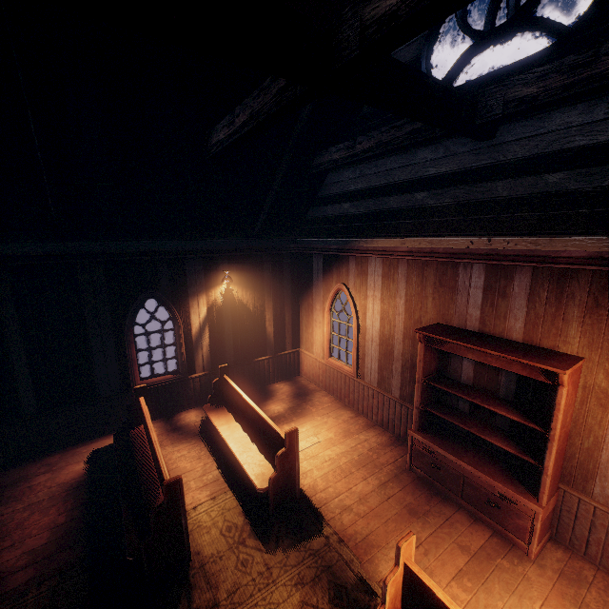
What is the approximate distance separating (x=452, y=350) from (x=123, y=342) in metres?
6.46

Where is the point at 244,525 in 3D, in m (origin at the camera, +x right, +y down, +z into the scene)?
(-0.89, 3.25, 4.48)

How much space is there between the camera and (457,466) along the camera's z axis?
4.75m

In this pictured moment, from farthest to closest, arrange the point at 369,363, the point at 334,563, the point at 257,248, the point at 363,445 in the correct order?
the point at 257,248, the point at 369,363, the point at 363,445, the point at 334,563

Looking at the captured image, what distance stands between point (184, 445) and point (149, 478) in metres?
1.53

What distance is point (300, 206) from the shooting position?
25.6 feet

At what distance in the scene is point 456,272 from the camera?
195 inches

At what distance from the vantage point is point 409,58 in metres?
5.19

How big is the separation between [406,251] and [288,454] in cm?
400

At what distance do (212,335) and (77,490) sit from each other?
3.78 metres

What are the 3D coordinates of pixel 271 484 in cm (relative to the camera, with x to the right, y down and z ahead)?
(-49, 269, 454)

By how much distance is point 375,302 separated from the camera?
6504 millimetres

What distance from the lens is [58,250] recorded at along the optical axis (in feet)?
18.4

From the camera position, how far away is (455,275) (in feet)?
16.3

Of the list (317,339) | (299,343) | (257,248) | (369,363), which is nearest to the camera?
(369,363)

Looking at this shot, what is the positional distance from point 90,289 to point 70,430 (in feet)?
9.65

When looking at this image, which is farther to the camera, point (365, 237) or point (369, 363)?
point (369, 363)

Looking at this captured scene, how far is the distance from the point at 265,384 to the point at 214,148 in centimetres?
615

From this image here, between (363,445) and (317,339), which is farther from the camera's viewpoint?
(317,339)

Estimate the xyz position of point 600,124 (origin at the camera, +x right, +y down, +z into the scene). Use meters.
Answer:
(3.32, -2.02, 3.41)

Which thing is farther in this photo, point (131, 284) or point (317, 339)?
point (317, 339)

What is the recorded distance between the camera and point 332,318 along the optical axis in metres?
7.84

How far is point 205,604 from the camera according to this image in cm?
351
